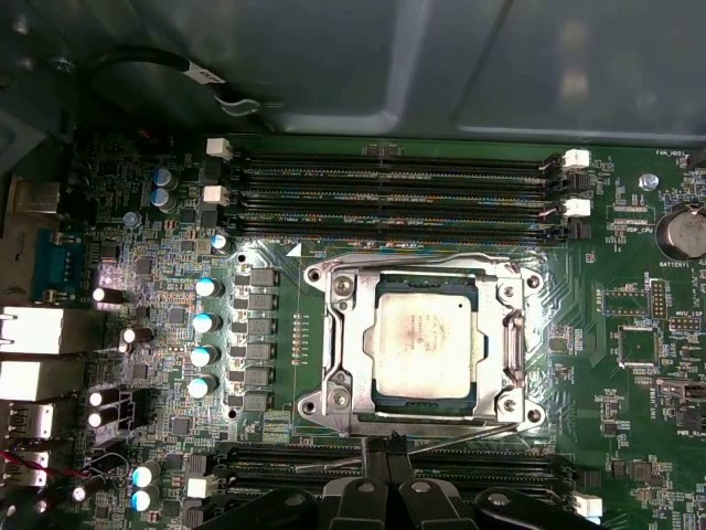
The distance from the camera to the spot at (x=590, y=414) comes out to 7.2 inches.
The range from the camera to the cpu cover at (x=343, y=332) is 7.1 inches.
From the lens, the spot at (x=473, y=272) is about 7.3 inches away.
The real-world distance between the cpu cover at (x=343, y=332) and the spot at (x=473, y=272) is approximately 2.4 inches.
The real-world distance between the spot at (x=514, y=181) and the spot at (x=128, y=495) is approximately 8.3 inches.
